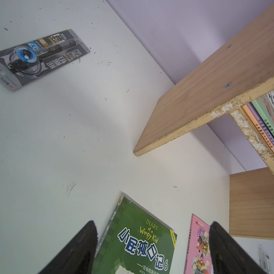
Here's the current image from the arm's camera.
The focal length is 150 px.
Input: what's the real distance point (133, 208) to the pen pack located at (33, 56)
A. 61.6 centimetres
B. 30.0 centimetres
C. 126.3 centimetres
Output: B
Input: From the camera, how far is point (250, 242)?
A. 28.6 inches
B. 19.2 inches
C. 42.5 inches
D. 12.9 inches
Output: B
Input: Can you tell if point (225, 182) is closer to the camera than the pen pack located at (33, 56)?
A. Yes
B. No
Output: B
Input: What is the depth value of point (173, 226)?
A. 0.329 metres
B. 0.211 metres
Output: A
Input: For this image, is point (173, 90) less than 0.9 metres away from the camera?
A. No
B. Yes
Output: B
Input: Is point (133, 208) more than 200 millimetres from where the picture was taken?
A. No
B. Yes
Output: B
